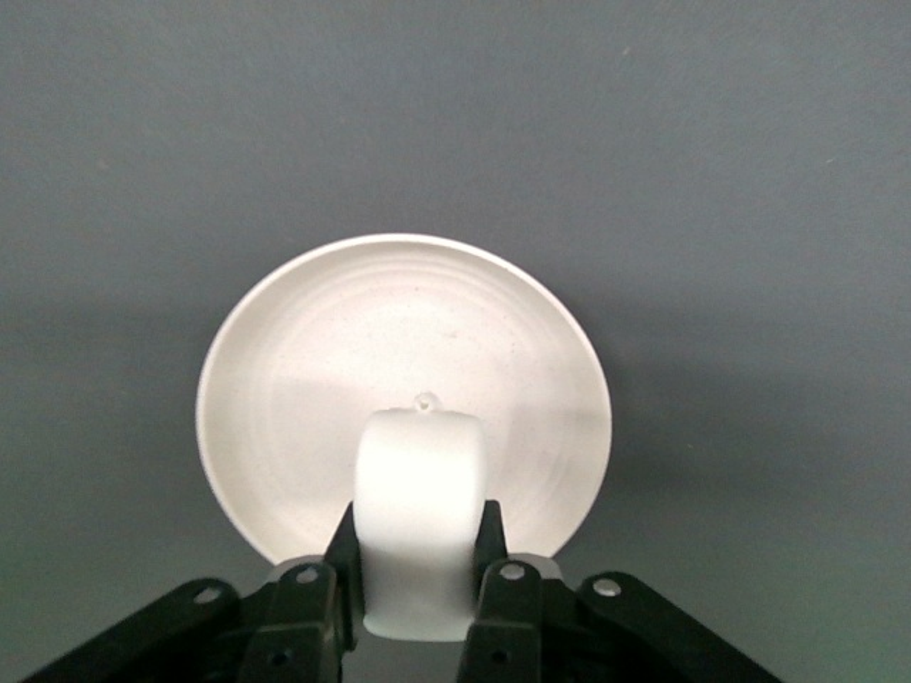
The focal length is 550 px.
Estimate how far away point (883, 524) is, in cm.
31.5
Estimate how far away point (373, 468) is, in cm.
13.7
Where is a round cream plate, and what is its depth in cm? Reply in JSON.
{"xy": [365, 323], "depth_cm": 27.5}
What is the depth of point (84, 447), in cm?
30.0
